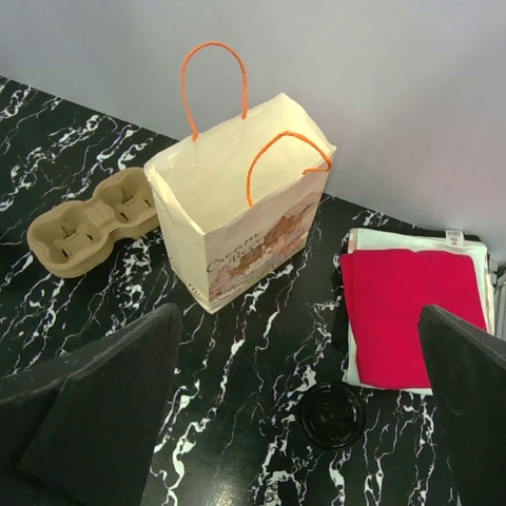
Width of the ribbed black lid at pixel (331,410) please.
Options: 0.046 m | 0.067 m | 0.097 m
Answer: 0.097 m
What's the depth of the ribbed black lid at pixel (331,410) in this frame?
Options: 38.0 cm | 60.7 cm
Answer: 60.7 cm
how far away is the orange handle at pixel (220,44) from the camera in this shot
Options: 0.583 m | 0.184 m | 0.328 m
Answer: 0.583 m
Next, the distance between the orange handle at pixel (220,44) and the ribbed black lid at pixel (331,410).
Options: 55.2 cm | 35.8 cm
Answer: 55.2 cm
